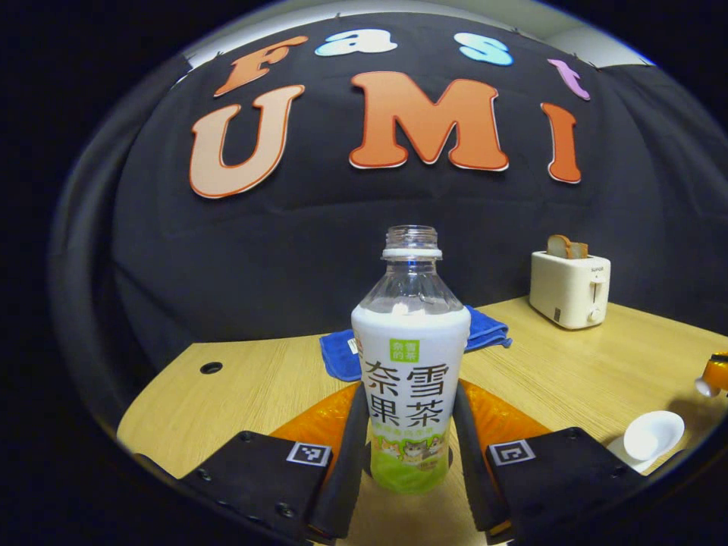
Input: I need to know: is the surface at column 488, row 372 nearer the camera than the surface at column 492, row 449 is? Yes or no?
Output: no
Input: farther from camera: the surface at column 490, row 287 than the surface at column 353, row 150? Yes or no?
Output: yes
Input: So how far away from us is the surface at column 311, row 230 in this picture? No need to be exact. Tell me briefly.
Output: About 529 mm from the camera.
